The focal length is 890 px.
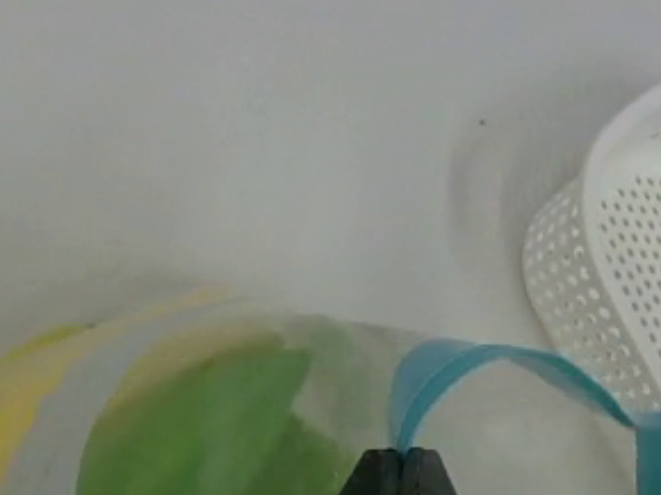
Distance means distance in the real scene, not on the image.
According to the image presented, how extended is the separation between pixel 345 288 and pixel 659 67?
334 millimetres

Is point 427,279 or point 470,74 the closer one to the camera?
point 427,279

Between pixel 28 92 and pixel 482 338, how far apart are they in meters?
0.264

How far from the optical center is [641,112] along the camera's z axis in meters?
0.491

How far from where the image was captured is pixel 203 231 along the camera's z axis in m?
0.440

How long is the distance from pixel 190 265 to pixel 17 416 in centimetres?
11.0

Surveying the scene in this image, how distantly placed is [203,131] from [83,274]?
0.099 metres

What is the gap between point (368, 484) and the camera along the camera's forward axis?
4.83 inches

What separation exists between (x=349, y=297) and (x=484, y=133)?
0.150 metres

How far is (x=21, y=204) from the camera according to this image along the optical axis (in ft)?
1.324

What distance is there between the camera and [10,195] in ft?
1.321

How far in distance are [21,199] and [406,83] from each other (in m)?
0.232

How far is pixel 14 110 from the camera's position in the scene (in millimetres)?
416

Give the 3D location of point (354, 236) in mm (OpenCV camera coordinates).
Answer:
(13, -5, 482)

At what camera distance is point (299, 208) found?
0.470m

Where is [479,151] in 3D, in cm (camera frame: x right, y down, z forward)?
(9.0, -5.7, 54.2)

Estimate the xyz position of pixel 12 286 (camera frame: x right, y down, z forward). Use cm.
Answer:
(-13.5, 1.7, 39.0)

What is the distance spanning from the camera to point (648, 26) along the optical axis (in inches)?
26.01

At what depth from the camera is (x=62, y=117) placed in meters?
0.426
